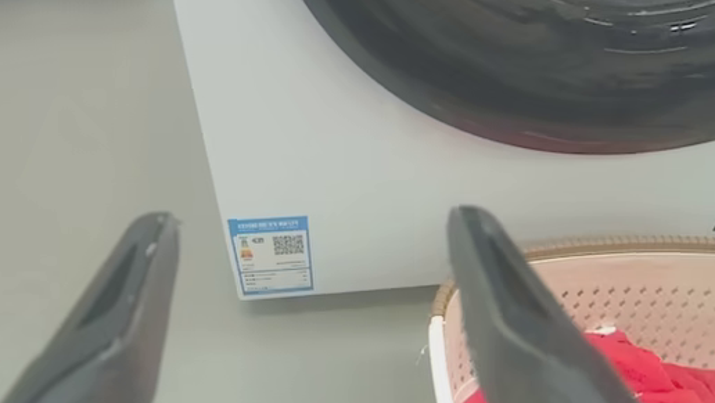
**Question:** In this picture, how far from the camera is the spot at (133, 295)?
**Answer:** 8.5 cm

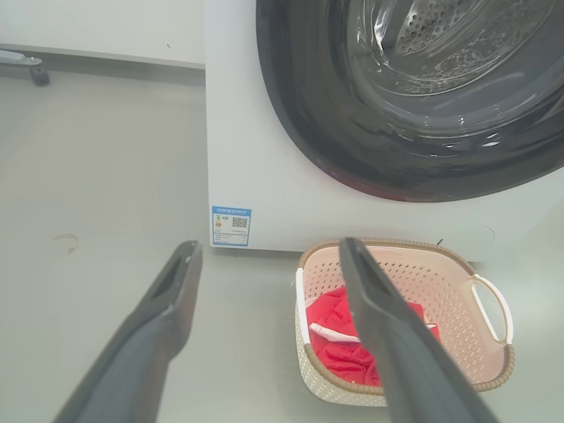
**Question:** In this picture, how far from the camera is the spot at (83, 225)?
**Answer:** 70.8 cm

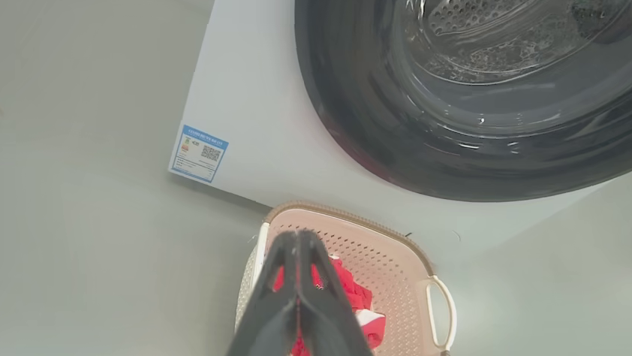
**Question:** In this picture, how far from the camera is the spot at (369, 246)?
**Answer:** 61.7 cm

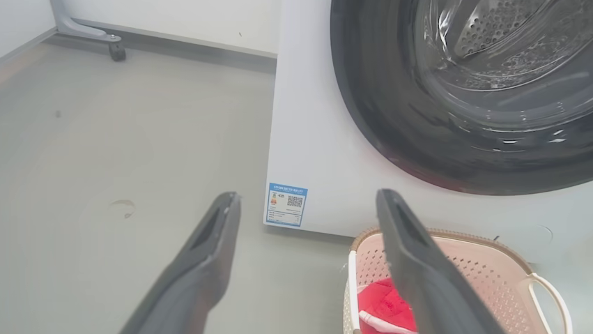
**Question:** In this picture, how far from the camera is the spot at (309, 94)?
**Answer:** 47.0 cm

